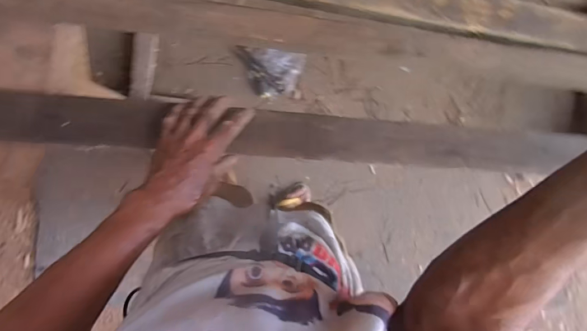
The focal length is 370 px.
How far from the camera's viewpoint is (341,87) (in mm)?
1311

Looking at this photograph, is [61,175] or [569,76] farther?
[61,175]

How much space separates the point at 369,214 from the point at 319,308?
1070 millimetres

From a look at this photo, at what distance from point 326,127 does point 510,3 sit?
32.3cm

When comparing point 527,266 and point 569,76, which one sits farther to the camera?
point 569,76

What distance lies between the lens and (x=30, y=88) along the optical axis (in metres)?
0.491

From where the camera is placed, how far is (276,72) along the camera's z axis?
124.5 centimetres

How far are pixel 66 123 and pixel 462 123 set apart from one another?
128.6cm

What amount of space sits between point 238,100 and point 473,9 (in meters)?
0.844

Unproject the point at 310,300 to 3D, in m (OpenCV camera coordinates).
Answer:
(0.015, 0.126, 0.343)

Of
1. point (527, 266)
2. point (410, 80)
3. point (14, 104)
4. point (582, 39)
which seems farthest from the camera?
point (410, 80)

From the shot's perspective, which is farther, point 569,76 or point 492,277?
point 569,76

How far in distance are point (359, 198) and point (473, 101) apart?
1.825 ft

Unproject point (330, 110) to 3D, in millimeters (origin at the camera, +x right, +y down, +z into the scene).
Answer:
(131, -195, 1318)

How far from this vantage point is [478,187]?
1381mm

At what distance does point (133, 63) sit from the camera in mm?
1131

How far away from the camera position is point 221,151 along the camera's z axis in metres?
0.465

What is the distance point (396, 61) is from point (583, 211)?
41.91 inches

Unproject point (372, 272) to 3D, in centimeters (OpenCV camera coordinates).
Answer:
(29.7, 39.9, 138.4)

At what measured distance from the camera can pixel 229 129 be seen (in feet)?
1.542

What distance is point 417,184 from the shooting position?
1.400m

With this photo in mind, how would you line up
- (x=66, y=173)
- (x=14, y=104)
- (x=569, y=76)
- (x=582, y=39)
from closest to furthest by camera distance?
1. (x=14, y=104)
2. (x=569, y=76)
3. (x=582, y=39)
4. (x=66, y=173)

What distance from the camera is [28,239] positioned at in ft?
3.959
